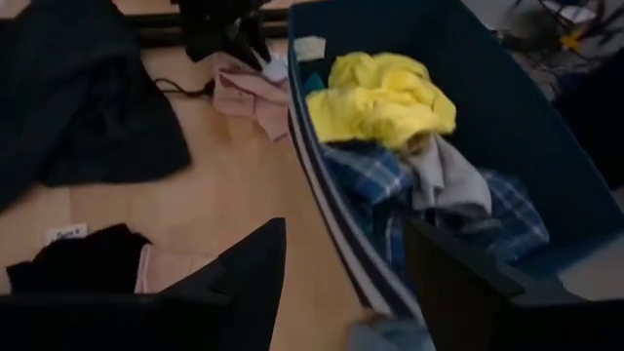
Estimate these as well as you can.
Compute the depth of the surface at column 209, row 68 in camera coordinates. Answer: about 25.0 inches
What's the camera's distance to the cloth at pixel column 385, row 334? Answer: about 16.1 inches
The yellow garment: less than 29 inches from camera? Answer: yes
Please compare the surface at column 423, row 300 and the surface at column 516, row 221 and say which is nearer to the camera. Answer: the surface at column 423, row 300
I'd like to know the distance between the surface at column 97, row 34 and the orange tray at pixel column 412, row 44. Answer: I'd need a view that shows the orange tray, and this one doesn't.
